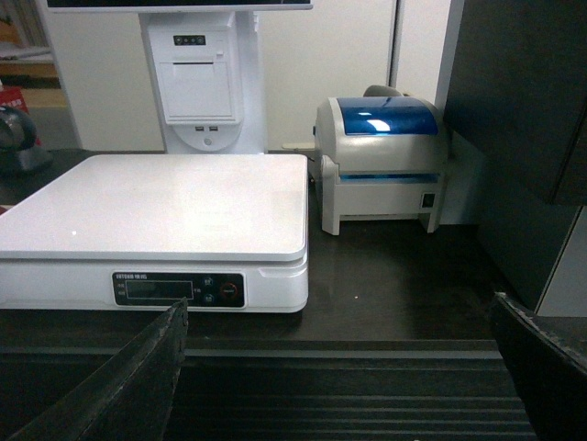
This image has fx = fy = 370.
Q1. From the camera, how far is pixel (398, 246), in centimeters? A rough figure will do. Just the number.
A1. 52

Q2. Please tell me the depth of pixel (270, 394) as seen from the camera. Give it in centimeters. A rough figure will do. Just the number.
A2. 40

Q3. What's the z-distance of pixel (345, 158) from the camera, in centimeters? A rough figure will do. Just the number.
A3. 49

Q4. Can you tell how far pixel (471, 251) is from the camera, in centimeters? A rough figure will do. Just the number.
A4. 51

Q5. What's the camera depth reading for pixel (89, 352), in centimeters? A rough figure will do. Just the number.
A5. 37

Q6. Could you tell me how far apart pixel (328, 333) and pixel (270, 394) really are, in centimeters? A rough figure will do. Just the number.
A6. 10

